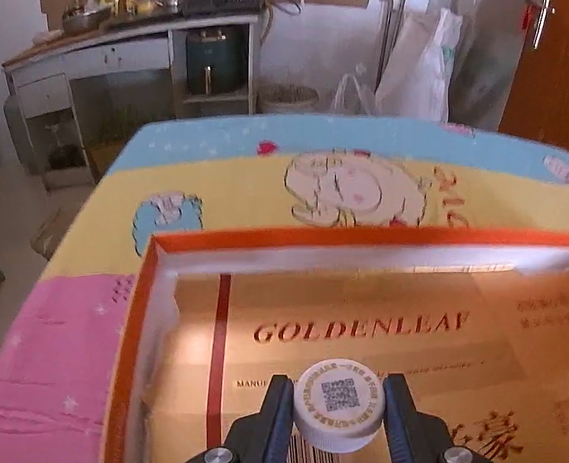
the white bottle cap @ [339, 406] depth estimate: 10 cm.
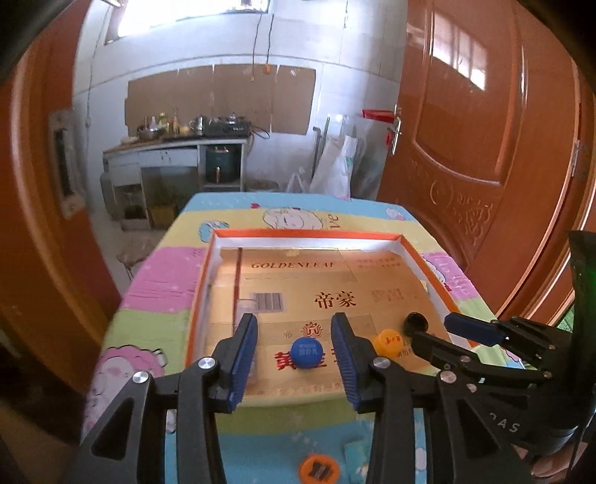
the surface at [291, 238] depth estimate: 33 cm.
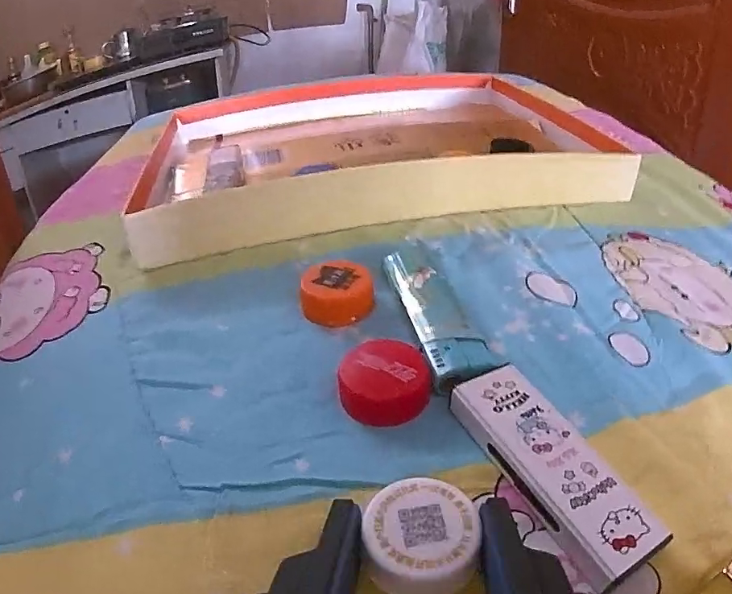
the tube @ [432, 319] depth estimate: 18 cm.
